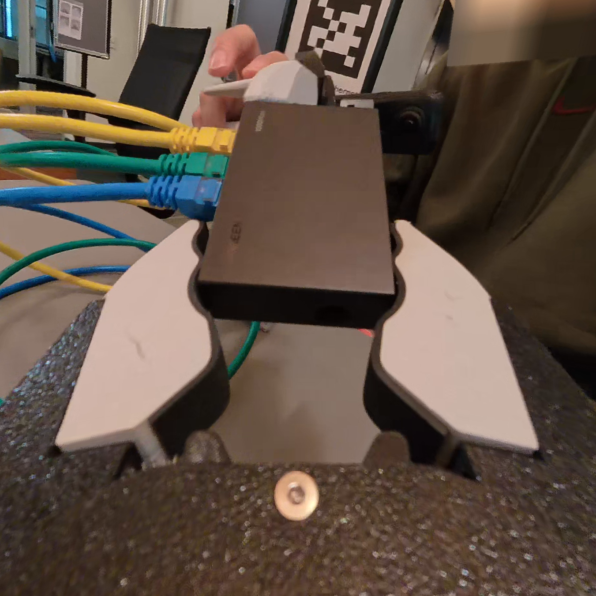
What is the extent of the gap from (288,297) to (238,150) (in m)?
0.059

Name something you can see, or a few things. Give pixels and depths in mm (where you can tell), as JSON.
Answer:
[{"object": "black switch", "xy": [301, 195], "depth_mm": 109}, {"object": "black chair", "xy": [169, 66], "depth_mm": 1158}, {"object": "framed marker board", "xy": [347, 20], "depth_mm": 663}, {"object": "yellow cord plug", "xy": [205, 139]}]

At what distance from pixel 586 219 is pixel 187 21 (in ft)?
12.847

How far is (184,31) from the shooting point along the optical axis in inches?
43.97

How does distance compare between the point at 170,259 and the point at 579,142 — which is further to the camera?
the point at 579,142

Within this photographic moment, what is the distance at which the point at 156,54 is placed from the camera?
122.3 cm

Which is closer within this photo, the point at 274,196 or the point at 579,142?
the point at 274,196

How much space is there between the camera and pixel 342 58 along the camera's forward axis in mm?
695

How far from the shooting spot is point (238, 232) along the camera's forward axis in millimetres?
103

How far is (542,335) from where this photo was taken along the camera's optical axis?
0.329m

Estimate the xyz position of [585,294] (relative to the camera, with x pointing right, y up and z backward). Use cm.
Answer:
(24.3, 0.5, -30.4)

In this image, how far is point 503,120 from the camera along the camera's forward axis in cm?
35.2

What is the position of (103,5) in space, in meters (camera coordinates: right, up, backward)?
(-0.853, 1.276, -1.388)

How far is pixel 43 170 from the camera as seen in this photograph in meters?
0.523

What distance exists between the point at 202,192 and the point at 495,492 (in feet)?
0.363

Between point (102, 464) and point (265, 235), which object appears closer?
point (102, 464)

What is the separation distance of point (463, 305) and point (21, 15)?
549.1cm

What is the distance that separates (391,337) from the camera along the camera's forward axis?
0.080 metres
